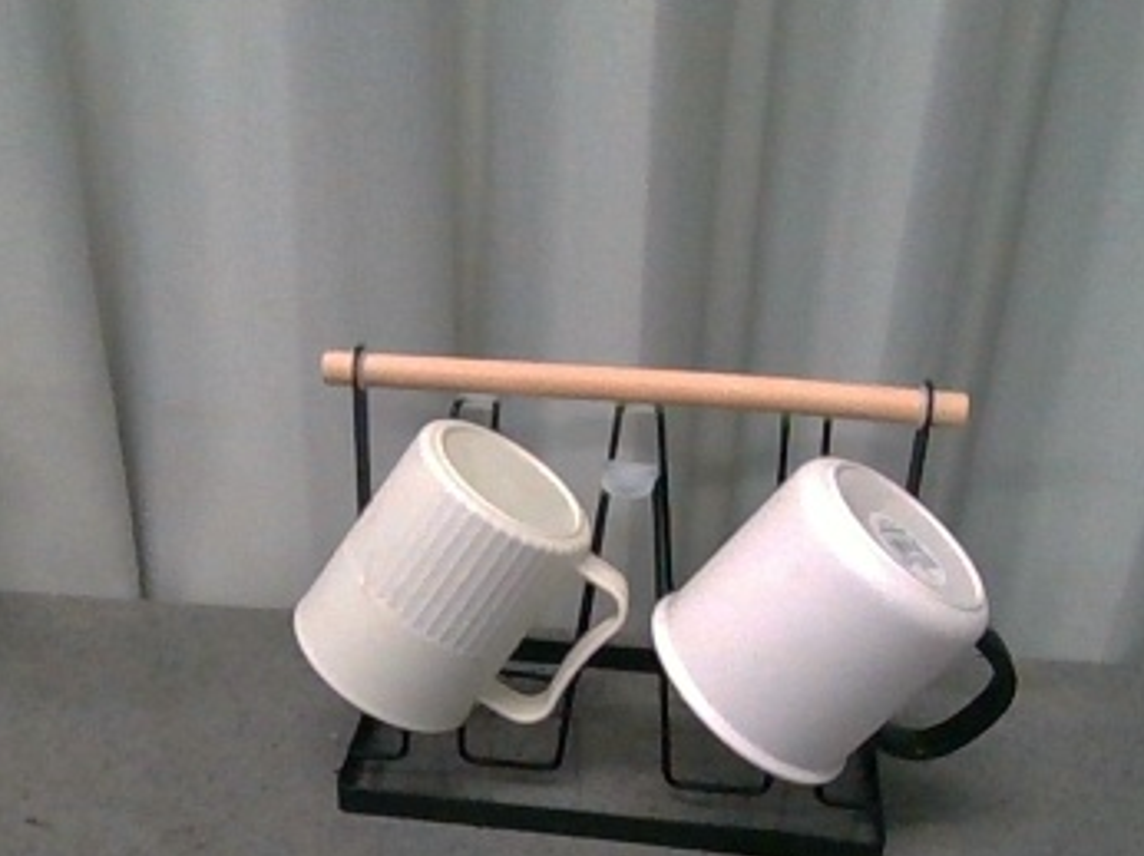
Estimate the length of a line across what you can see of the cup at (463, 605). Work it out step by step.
True size ≈ 11.6 cm
Endpoints: (380, 719), (558, 477)
Size in pixels = sqrt((558 - 380)^2 + (719 - 477)^2) = 300 px
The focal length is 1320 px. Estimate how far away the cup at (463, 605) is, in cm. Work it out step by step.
Distance from the camera = focal length * true size / size in pixels = 1320 * 11.6 / 300 = 51.0 cm
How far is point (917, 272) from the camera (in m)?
0.59
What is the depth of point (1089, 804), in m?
0.57
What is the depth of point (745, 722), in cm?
47.7
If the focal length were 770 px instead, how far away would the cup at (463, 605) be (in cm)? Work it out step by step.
Distance from the camera = focal length * true size / size in pixels = 770 * 11.6 / 300 = 29.8 cm
